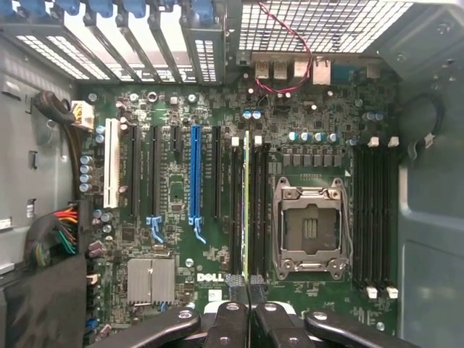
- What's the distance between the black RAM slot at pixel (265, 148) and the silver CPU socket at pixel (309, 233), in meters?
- About 0.097 m
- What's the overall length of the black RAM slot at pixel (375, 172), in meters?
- About 0.140 m
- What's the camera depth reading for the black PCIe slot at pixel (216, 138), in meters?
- About 0.286 m
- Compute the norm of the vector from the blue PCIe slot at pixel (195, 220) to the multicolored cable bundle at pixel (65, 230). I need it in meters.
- About 0.115 m
